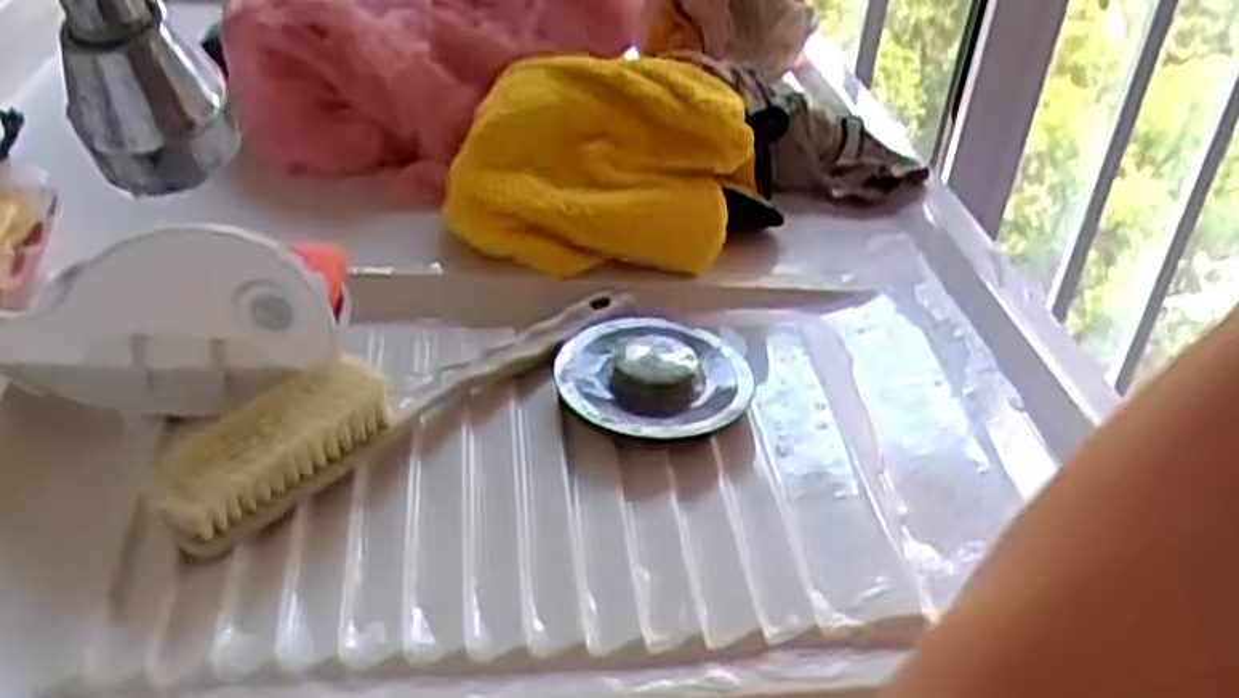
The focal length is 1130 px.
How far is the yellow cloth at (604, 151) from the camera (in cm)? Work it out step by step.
Opposite edges: (443, 200), (766, 200)
True size: about 16.1 cm
Size in pixels = 766 - 443 = 323 px
Depth = focal length * true size / size in pixels = 1130 * 16.1 / 323 = 56.3 cm
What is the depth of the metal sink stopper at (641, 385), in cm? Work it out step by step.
Opposite edges: (553, 378), (754, 378)
True size: about 8.5 cm
Size in pixels = 754 - 553 = 201 px
Depth = focal length * true size / size in pixels = 1130 * 8.5 / 201 = 47.8 cm
